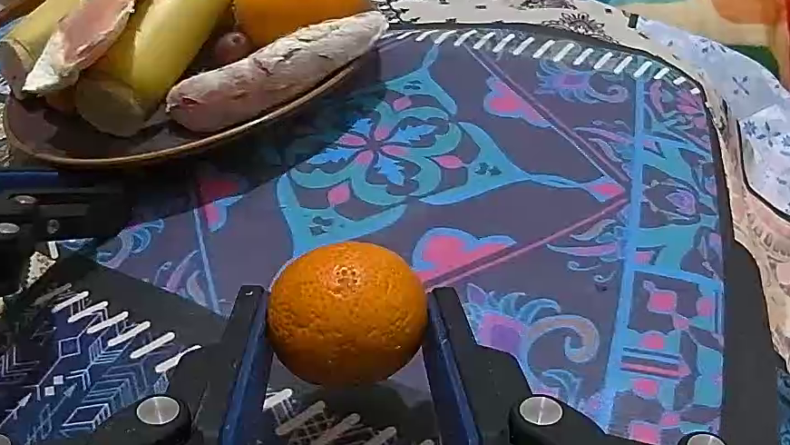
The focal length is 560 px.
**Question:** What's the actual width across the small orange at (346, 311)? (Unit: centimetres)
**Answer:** To fit around the small orange at (346, 311), the fingers should spread 3.1 centimetres.

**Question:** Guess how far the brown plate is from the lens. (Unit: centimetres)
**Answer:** The camera is separated from the brown plate by 23.5 centimetres.

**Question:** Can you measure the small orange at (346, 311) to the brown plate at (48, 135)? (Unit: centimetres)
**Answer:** distance from the small orange at (346, 311) to the brown plate at (48, 135) is roughly 19.5 centimetres

